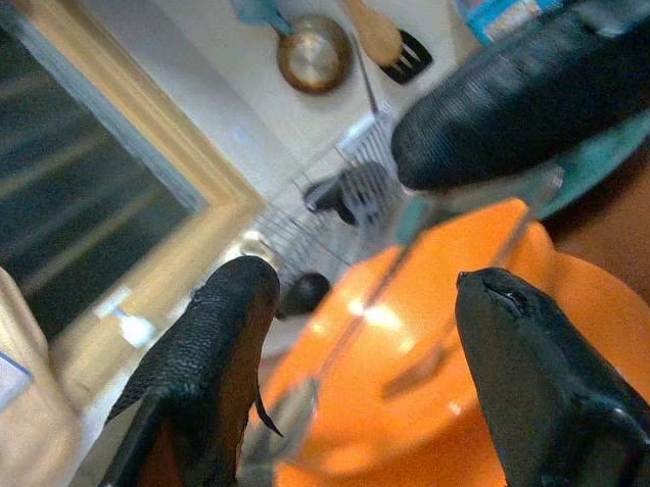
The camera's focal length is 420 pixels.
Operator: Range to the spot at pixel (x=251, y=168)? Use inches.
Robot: It's roughly 32 inches from the lens.
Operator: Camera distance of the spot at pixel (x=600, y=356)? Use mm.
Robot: Around 64 millimeters.
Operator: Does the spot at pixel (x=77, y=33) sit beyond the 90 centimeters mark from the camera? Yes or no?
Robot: No
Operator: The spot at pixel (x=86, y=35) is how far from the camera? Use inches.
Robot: I'd estimate 27 inches.
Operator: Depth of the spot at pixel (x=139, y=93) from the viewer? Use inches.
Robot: 28 inches from the camera.
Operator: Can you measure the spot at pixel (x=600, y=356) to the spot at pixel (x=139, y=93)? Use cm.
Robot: Approximately 79 centimeters.
